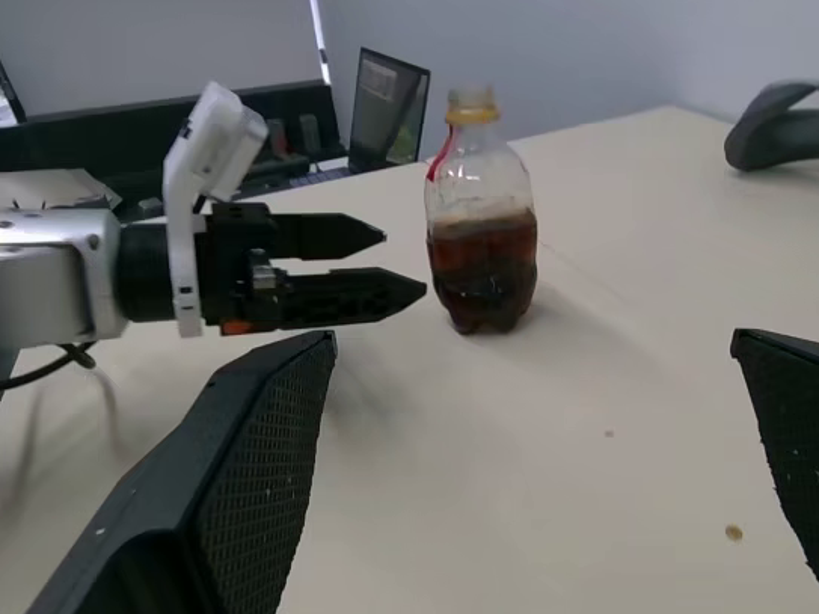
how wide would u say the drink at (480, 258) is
about 68 millimetres

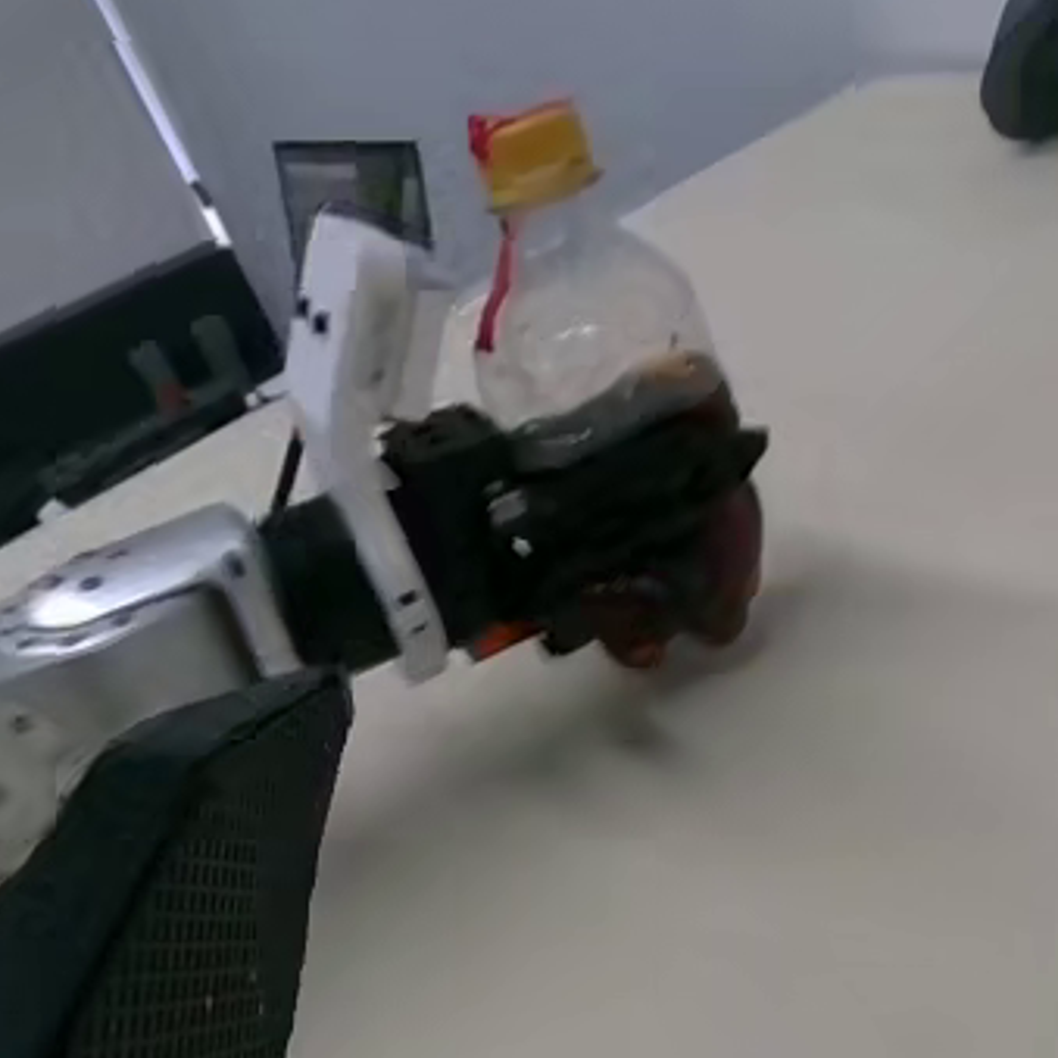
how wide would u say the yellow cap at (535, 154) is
about 30 millimetres

